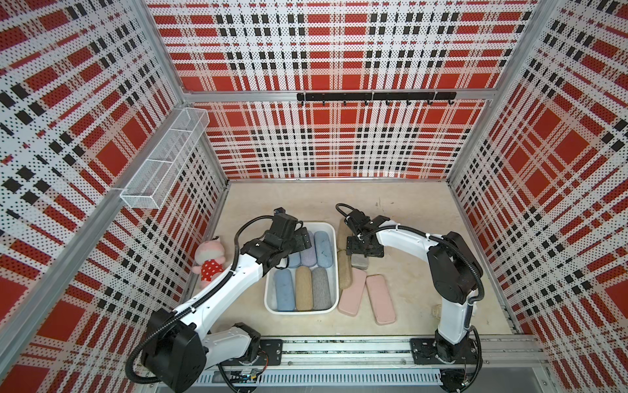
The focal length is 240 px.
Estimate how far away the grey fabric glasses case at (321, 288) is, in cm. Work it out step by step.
Endpoints: (320, 267), (322, 310)
True span ≈ 15.1 cm
Apparent span = √((322 − 320)² + (310 − 267)²) = 43 px
Distance = focal length × true span / apparent span = 240 × 15.1 / 43 = 84.3 cm
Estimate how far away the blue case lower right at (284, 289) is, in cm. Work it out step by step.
Endpoints: (282, 268), (286, 310)
True span ≈ 15.1 cm
Apparent span = √((286 − 282)² + (310 − 268)²) = 42 px
Distance = focal length × true span / apparent span = 240 × 15.1 / 42 = 86.3 cm
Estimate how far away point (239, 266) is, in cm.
52.5
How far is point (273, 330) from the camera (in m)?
0.80
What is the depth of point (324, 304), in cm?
81.2
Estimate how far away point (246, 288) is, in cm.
52.9
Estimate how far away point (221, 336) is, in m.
0.56
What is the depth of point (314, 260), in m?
0.92
